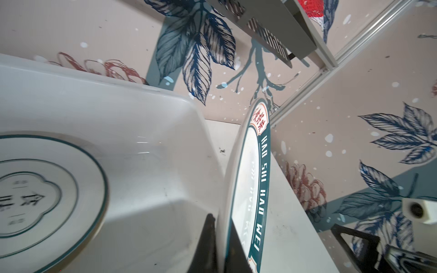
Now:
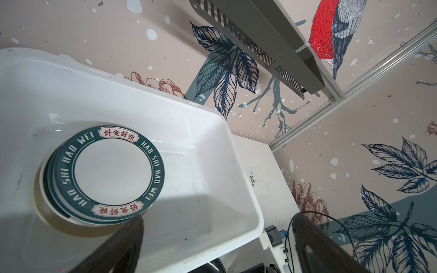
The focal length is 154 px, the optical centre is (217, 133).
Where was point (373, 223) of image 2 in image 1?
[374, 200]
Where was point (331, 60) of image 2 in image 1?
[321, 18]
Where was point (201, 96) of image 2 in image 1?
[167, 79]
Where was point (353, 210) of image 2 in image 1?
[351, 188]
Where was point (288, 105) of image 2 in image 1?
[275, 80]
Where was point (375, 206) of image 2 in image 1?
[376, 182]
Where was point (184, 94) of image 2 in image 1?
[143, 78]
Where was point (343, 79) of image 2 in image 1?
[334, 43]
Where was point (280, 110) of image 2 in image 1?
[267, 88]
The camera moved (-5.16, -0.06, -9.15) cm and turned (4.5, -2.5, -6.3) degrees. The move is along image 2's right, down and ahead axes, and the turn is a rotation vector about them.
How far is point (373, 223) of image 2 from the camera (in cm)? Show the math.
In image 1: (374, 200)
Lens distortion: small, but non-square pixels can throw off triangulation
Estimated depth ~ 57.9 cm
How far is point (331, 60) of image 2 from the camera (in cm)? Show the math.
In image 1: (321, 18)
Lens distortion: small, but non-square pixels can throw off triangulation
Estimated depth ~ 57.4 cm
